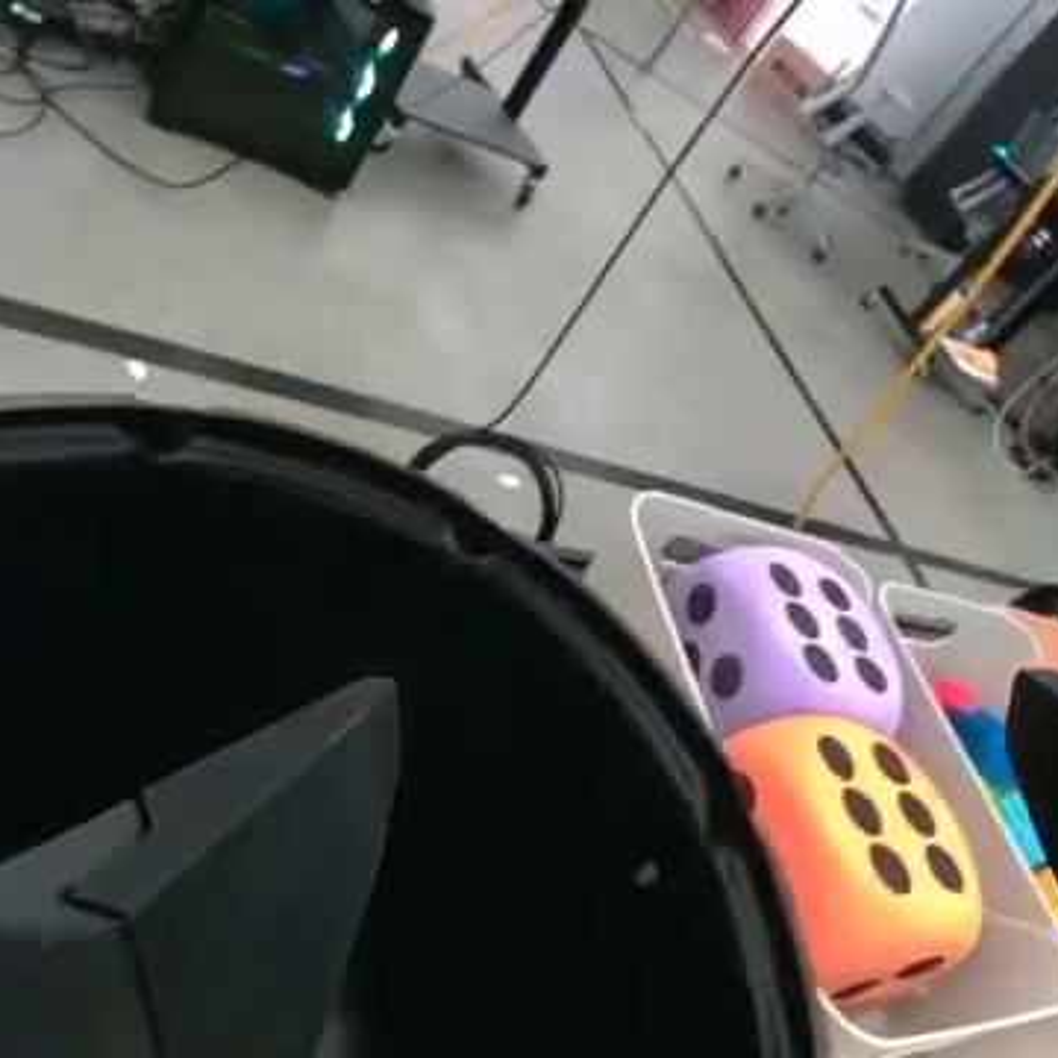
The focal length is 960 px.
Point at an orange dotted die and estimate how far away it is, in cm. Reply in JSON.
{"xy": [856, 821], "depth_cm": 29.0}
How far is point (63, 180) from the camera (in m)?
1.722
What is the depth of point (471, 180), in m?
2.826
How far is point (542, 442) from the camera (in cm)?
210.8
